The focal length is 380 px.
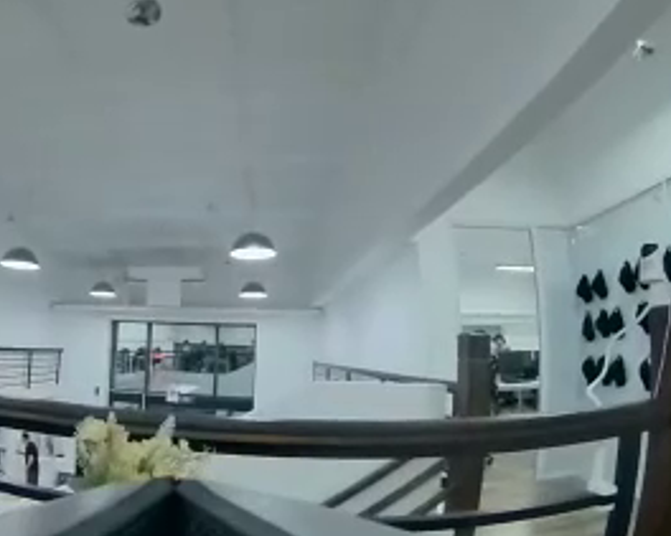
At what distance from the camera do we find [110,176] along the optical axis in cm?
377.4

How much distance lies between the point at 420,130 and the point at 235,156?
2.084 metres

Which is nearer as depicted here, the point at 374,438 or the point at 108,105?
the point at 374,438

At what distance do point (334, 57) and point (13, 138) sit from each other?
124.57 inches

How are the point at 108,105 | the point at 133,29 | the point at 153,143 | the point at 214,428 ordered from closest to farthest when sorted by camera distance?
the point at 214,428 → the point at 133,29 → the point at 108,105 → the point at 153,143

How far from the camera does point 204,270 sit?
5973 mm

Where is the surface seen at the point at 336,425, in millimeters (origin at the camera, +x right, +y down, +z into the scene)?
(16, 318, 775)

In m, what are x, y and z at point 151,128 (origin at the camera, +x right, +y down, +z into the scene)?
(-1.682, -1.409, 3.332)

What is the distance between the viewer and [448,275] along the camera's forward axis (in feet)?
11.810

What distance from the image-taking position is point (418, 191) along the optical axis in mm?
2876

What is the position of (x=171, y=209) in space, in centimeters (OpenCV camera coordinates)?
(-206.7, -80.1, 466.9)

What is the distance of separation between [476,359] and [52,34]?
12.066 feet

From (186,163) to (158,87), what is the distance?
1.107 meters

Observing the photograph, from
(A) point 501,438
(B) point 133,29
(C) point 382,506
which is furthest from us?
(B) point 133,29

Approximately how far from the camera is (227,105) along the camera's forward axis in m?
3.340

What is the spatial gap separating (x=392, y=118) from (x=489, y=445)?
2807mm

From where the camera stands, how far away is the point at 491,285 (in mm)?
4082

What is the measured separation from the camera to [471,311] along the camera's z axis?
3992 millimetres

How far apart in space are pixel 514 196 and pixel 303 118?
7.021ft

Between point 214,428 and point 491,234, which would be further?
point 491,234

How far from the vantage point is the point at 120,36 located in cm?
236.8

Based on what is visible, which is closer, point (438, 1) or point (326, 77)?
point (438, 1)

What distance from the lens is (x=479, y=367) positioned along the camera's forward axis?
2381 mm
